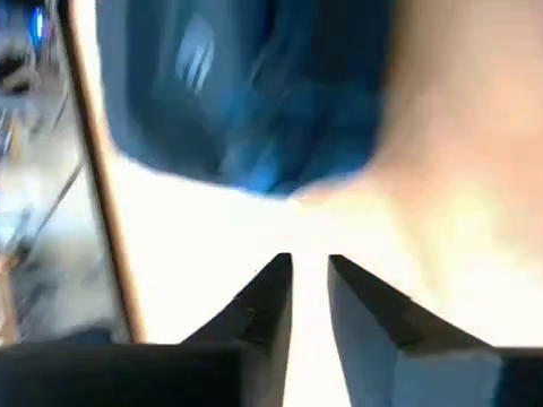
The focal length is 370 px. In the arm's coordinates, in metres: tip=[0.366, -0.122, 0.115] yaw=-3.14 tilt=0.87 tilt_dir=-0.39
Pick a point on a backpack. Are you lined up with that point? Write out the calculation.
Backpack: pixel (241, 92)
Going straight down, the gripper lands at: (468, 234)
Error right in the image ≈ -0.070 m
Error up in the image ≈ 0.071 m
Image right, in the arm's axes = (cos(yaw), sin(yaw)) = (cos(-3.14), sin(-3.14)) = (-1.000, -0.002)
Image up, in the arm's axes = (-sin(yaw), cos(yaw)) = (0.002, -1.000)
Move = error right * image right + error up * image up = -0.070 * (-1.000, -0.002) + 0.071 * (0.002, -1.000) = (0.070, -0.071) m
Goal = tip + move = (0.366, -0.122) + (0.070, -0.071) = (0.436, -0.193) m
Length of the move = sqrt(0.070^2 + (-0.071)^2) = 0.100 m
Lined up (within 0.02 m)? 0.100 >= 0.02, so no
